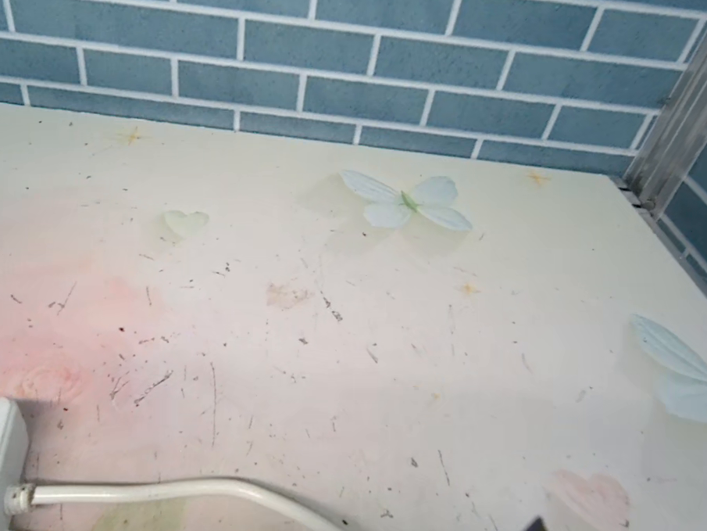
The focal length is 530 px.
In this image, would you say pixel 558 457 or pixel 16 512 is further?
pixel 558 457

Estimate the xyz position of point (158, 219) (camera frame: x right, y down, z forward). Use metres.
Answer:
(-0.148, -0.032, 0.381)

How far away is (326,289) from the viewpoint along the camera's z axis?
1.178 feet

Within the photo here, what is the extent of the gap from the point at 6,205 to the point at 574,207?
47.7cm

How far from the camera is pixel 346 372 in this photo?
1.010 ft

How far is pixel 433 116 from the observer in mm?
564

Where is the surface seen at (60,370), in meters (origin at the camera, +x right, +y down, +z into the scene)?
(-0.160, 0.054, 0.263)

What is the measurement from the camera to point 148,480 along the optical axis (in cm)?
23.0

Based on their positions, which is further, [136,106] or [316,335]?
[136,106]

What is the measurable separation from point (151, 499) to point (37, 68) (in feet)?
1.481

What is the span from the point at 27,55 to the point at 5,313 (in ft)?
1.053

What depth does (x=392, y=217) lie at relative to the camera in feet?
1.463

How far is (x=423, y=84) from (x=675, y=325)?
290 mm

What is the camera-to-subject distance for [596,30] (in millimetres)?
532

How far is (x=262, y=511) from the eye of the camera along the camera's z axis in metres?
0.233

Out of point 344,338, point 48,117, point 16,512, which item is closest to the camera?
point 16,512

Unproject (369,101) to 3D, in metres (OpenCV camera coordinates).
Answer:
(0.012, -0.152, 0.548)

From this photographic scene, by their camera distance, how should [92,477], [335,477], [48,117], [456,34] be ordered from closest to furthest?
1. [92,477]
2. [335,477]
3. [48,117]
4. [456,34]

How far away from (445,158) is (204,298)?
12.00 inches

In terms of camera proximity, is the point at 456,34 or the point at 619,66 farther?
the point at 619,66

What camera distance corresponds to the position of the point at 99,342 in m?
0.282

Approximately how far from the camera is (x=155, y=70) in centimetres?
50.5

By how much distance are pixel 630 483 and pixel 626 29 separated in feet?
1.311
